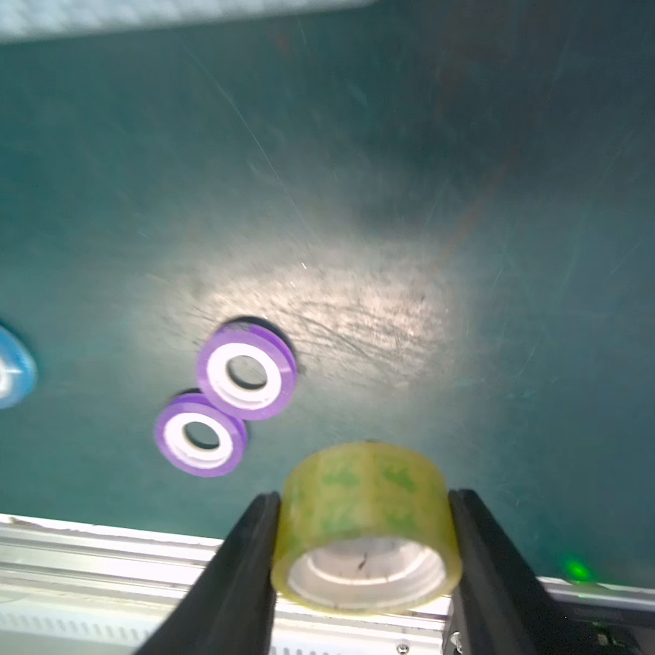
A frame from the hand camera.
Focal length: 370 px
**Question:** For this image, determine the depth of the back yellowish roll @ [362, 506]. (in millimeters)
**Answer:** about 73 millimeters

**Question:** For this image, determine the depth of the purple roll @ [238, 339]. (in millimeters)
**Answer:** about 191 millimeters

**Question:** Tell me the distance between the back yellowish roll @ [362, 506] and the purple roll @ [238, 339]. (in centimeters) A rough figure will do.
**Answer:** about 13 centimeters

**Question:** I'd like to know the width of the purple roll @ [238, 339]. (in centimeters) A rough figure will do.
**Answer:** about 5 centimeters

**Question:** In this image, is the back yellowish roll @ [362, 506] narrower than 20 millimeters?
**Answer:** no

